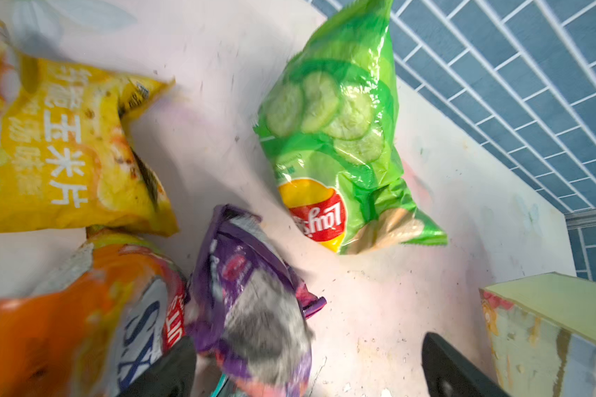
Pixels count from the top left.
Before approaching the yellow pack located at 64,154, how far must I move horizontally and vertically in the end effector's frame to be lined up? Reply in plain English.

The alignment correction needed for the yellow pack located at 64,154 in the end effector's frame is 5.5 inches left and 2.0 inches up.

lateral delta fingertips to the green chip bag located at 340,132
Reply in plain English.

The left/right displacement of the green chip bag located at 340,132 relative to the tool tip is 0.8 inches right.

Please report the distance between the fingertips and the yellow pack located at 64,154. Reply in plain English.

The gap from the gripper tips to the yellow pack located at 64,154 is around 6.4 inches.

